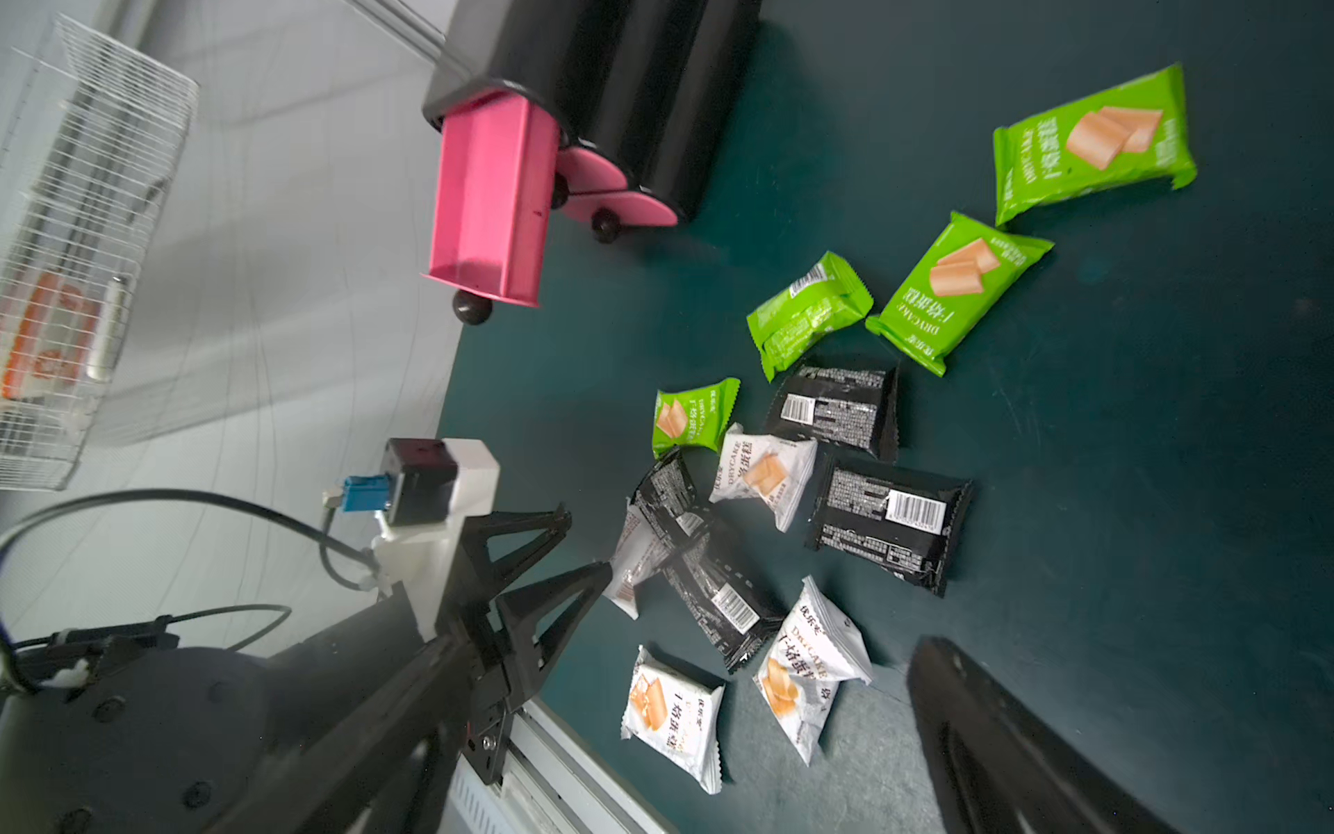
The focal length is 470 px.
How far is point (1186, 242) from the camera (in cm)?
20.8
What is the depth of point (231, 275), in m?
0.614
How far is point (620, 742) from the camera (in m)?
0.355
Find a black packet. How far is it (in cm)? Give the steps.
Pixel: (886, 513)
Edge pixels: (874, 562), (901, 468)
Size in pixels = sqrt((901 - 874)^2 + (562 - 468)^2) = 98 px
Actual size ≈ 5.1 cm
Depth = focal length * actual size / size in pixels = 470 * 5.1 / 98 = 24.5 cm
